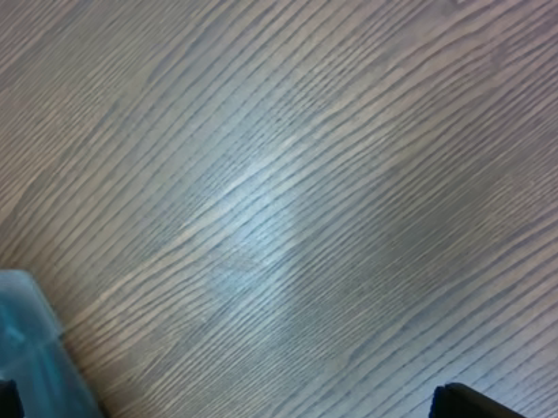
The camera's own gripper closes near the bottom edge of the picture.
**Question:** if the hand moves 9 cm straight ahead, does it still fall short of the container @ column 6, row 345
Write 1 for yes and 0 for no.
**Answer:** 1

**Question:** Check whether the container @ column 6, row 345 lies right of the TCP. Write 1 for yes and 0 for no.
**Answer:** 0

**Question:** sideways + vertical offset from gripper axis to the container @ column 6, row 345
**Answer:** left by 17.7 cm, down by 15.0 cm

